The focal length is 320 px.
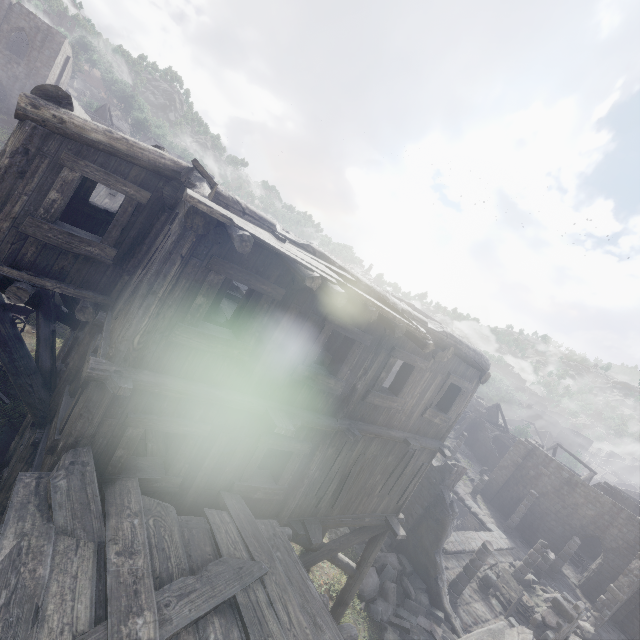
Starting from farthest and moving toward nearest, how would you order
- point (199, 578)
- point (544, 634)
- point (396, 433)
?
1. point (544, 634)
2. point (396, 433)
3. point (199, 578)

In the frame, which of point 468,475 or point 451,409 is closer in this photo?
point 451,409

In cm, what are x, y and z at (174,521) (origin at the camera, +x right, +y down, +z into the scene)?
(-216, 299, 475)

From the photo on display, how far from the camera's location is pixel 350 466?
318 inches

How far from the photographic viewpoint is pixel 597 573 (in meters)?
23.5

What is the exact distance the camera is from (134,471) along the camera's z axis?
17.7 ft

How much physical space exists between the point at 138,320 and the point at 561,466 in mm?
34723

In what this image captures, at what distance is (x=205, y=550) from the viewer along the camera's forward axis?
4609mm

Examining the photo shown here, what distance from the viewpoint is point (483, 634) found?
597 centimetres

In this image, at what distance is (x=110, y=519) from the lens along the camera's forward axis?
13.9ft

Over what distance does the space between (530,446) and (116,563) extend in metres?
34.3

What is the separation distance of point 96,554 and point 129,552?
35 centimetres

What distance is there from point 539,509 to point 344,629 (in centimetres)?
3152

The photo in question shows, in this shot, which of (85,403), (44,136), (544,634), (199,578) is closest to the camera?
(199,578)

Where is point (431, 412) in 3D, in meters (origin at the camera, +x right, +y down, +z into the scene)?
(3.07, 2.55, 8.81)

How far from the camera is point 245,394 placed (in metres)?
5.83

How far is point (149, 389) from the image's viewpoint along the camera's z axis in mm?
4816

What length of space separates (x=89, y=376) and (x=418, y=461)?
28.8 feet

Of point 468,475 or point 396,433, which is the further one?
point 468,475

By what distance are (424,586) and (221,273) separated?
16.1 meters

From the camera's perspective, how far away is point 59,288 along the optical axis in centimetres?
566

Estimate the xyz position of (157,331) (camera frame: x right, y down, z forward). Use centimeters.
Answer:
(-240, 17, 473)
